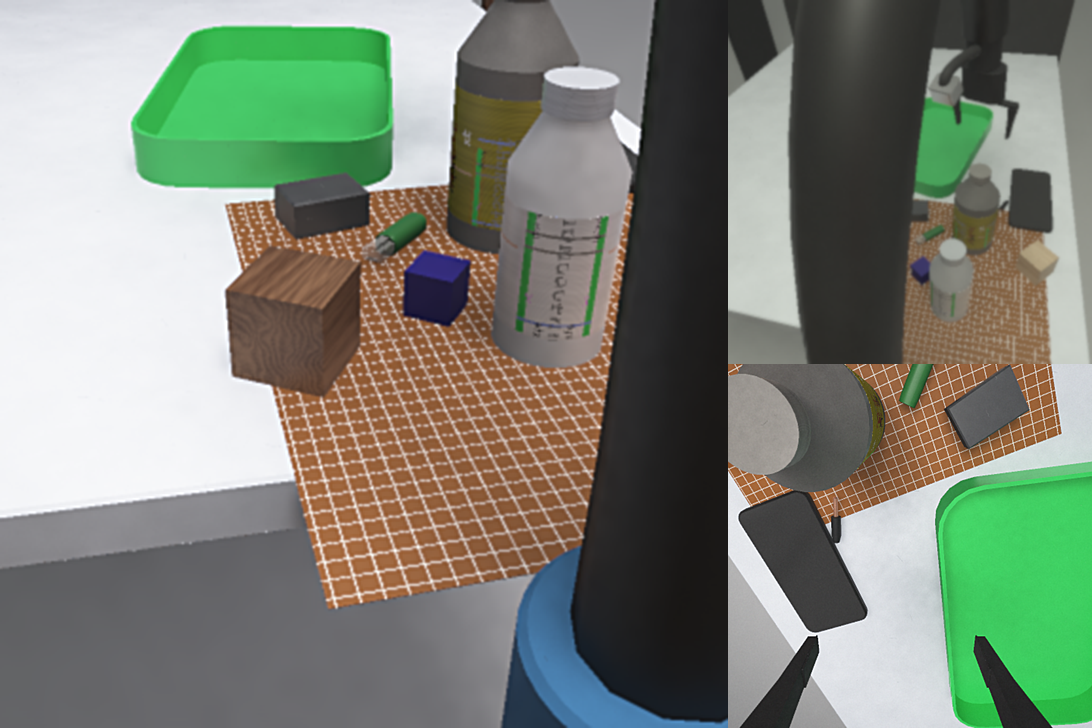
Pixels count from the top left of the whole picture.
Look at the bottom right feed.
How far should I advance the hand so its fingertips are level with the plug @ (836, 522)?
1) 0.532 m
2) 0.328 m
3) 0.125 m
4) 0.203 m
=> 3
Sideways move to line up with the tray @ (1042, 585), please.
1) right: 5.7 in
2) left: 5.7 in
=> 1
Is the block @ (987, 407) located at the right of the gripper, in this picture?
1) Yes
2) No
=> 1
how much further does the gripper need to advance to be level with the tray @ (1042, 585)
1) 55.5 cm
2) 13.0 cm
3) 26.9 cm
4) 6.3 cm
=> 2
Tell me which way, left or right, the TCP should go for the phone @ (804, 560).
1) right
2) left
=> 2
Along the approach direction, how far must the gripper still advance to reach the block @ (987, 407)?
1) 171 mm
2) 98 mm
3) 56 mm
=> 2
